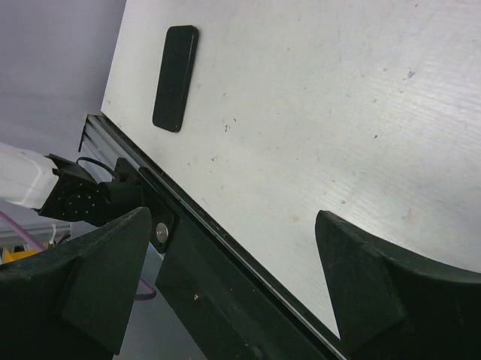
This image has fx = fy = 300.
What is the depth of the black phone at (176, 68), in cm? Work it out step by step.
Actual size ≈ 14.5 cm
Opposite edges: (166, 129), (184, 26)
Apparent size = sqrt((184 - 166)^2 + (129 - 26)^2) = 105 px
Distance from the camera = focal length * actual size / apparent size = 300 * 14.5 / 105 = 41.4 cm
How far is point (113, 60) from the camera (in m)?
0.578
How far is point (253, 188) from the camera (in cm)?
32.9
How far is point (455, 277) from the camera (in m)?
0.066
